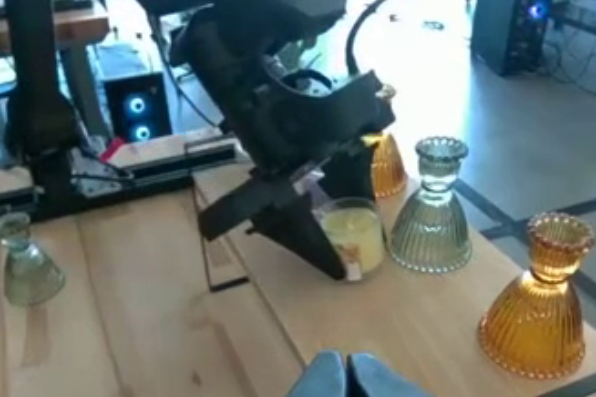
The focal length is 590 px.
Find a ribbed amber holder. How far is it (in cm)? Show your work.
Pixel: (531, 339)
Endpoints: (528, 375), (543, 214)
Size in pixels = √((543 - 528)² + (375 - 214)²) = 162 px
Physical size ≈ 10.0 cm
Depth = focal length × physical size / size in pixels = 590 × 10.0 / 162 = 36.4 cm
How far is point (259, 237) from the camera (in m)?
0.494
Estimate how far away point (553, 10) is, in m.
3.392
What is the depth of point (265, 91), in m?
0.398
